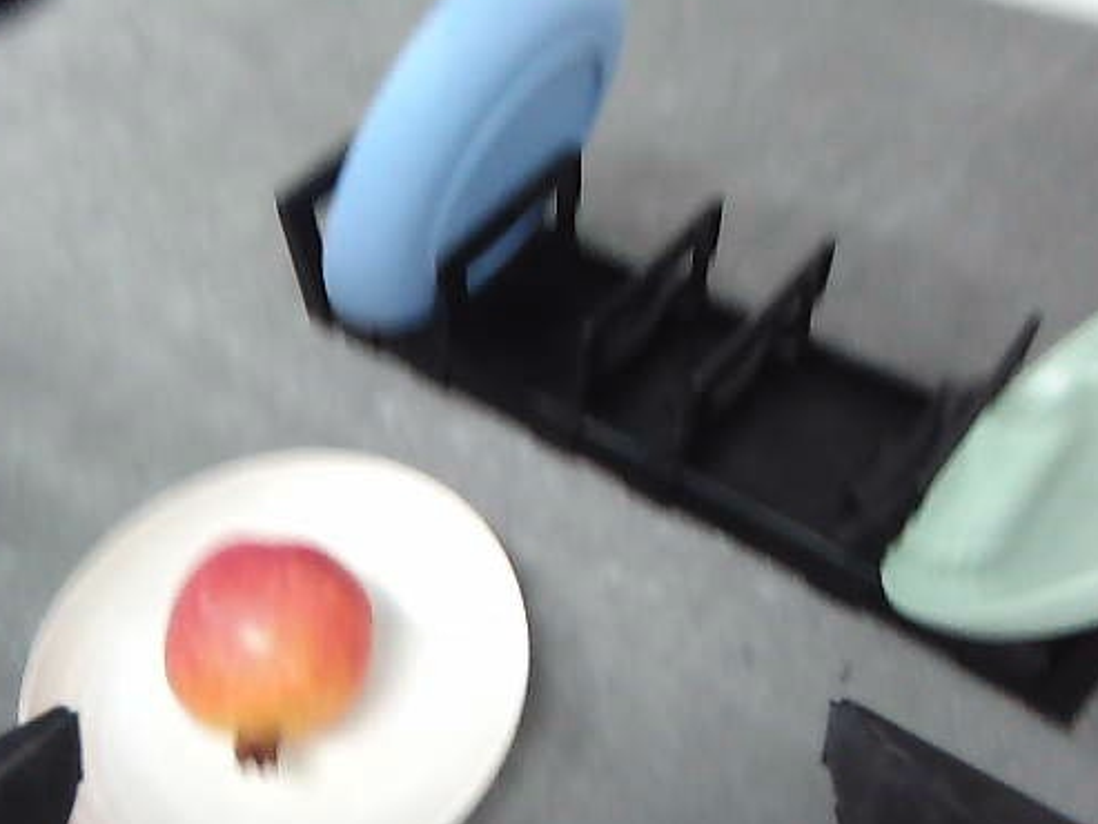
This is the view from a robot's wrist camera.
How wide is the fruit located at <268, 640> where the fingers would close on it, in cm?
Around 7.8cm
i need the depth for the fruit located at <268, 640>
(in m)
Around 0.359m
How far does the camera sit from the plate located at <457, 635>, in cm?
Around 41.4cm
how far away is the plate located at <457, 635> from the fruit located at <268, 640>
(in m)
Around 0.088m
